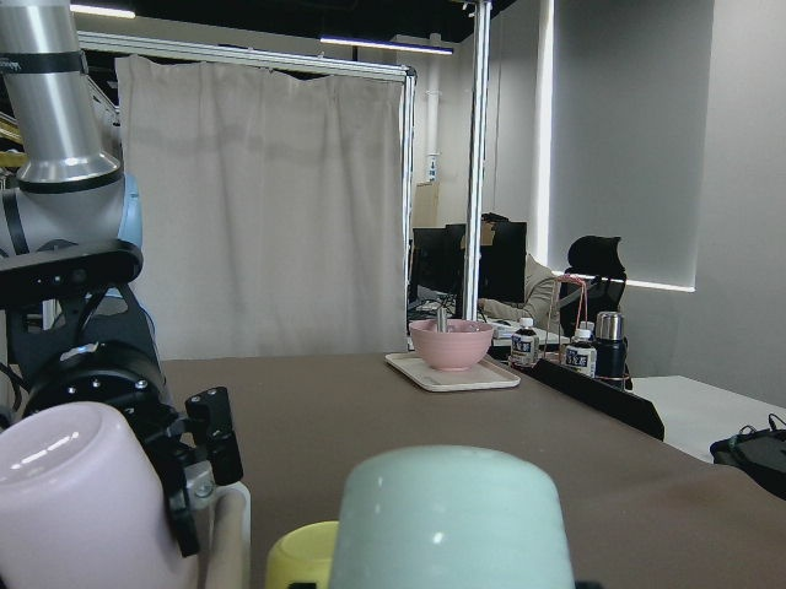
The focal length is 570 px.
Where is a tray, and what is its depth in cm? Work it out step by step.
Pixel: (486, 374)
Edge pixels: (401, 371), (519, 377)
Span in pixels = √((519 - 401)² + (377 - 371)²) = 118 px
True span ≈ 25.0 cm
Depth = focal length × true span / span in pixels = 570 × 25.0 / 118 = 120.8 cm
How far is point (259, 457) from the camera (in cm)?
77.5
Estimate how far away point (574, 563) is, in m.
0.540
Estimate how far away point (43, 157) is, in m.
0.650
